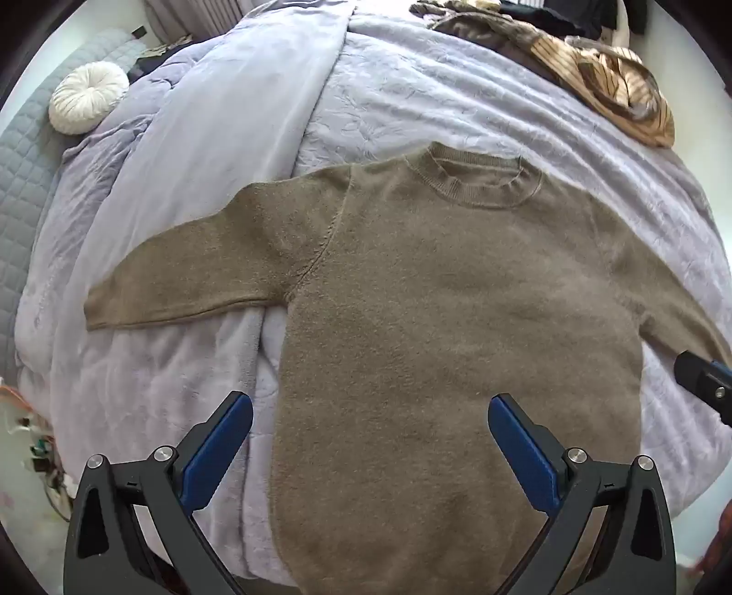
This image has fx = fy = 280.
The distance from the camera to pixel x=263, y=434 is 23.5 cm.
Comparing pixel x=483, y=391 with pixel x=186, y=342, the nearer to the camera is pixel x=483, y=391.
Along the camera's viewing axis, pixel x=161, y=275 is 28.6 cm out.
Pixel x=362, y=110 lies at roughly 34.4 cm from the camera.
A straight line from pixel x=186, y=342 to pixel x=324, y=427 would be 18.3 cm long.
